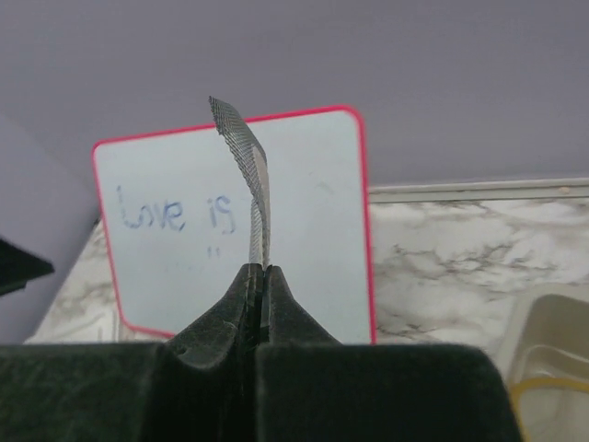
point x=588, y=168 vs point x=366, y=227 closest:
Point x=366, y=227
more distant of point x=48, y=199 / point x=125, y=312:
Point x=48, y=199
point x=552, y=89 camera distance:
46.4 cm
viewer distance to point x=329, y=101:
55.0 cm
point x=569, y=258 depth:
49.4 cm
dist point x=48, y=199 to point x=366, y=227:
70.9 cm
